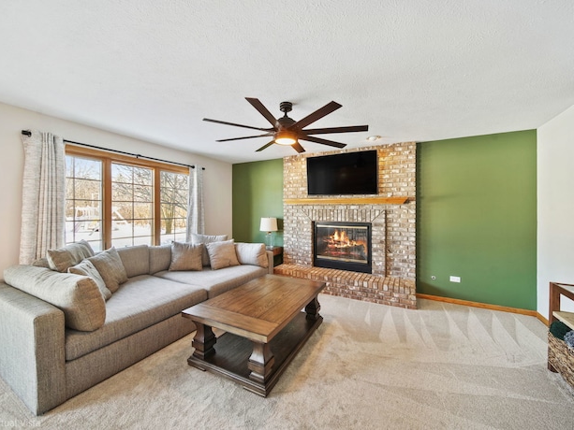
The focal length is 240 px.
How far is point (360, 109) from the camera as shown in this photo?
2.56 m

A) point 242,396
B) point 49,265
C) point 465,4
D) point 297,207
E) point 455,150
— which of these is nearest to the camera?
point 465,4

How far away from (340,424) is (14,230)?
352cm

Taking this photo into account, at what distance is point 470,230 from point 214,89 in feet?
12.4

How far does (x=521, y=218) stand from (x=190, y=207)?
4.99 m

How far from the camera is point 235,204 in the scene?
5.52 metres

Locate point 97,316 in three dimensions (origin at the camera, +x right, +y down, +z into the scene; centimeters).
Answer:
(-143, 77, 181)

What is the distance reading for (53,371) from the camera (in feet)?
5.19

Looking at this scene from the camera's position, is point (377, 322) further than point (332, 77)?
Yes

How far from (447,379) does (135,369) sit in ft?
8.28

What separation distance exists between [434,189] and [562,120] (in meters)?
1.43

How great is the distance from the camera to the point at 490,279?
344 centimetres

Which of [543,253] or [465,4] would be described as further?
[543,253]

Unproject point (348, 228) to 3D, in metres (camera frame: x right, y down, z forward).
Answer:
(1.08, 0.24, 4.32)

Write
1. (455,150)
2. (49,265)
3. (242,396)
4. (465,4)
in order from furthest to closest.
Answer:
1. (455,150)
2. (49,265)
3. (242,396)
4. (465,4)

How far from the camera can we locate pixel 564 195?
2.66 m

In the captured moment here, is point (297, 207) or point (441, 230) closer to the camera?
point (441, 230)

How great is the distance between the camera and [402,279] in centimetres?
382

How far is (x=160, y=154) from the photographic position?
3.97 meters

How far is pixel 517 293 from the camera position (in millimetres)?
3298

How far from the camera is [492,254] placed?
3436mm

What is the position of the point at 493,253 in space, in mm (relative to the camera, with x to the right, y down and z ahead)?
(2839, 534, 3424)

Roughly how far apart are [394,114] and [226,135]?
6.97ft
